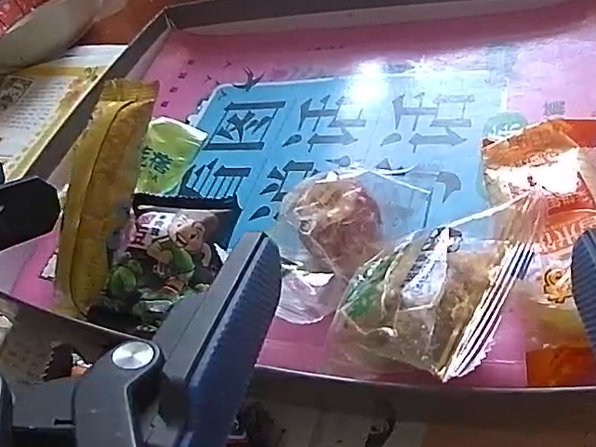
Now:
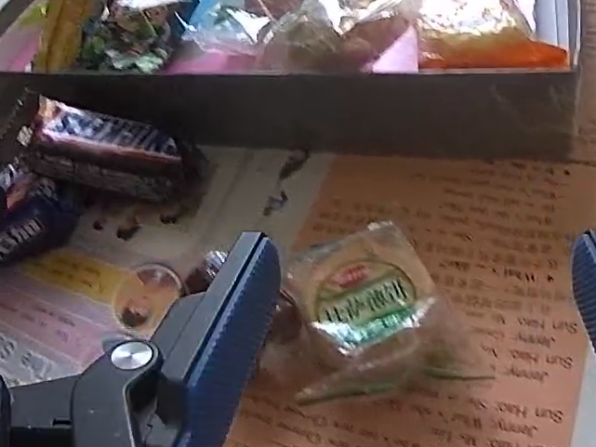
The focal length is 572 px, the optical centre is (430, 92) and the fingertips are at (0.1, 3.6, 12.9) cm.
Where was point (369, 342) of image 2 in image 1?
out of view
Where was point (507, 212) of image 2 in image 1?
out of view
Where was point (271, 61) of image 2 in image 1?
[345, 353]
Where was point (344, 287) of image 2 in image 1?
out of view
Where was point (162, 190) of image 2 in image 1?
out of view
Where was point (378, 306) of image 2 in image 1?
out of view
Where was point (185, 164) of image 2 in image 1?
[251, 440]
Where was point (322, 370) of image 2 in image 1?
out of view
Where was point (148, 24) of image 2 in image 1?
[183, 252]
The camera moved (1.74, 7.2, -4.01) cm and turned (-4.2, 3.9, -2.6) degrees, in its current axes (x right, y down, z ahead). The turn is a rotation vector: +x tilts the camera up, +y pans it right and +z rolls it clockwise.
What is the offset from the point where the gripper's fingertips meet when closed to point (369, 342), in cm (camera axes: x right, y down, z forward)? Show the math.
In image 1: out of view, so can't triangulate
Estimated depth: about 12.9 cm
Right of the camera: about -1.5 cm
Down from the camera: about 6.1 cm
From the fingertips = (right, down, depth) - fingertips = (-1.5, 6.1, 12.9) - (0.1, 3.6, 12.9) = (-1.6, 2.5, 0.0) cm
Between the fingers? no
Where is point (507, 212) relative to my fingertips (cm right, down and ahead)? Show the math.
In image 1: out of view, so can't triangulate
Estimated depth: about 18.1 cm
Right of the camera = (x - centre x) * depth / focal length = (507 - 430) * 18.1 / 572 = 2.4 cm
Down from the camera = (y - centre y) * depth / focal length = (212 - 92) * 18.1 / 572 = 3.8 cm
From the fingertips = (right, down, depth) - fingertips = (2.4, 3.8, 18.1) - (0.1, 3.6, 12.9) = (2.3, 0.2, 5.2) cm
Between the fingers? no
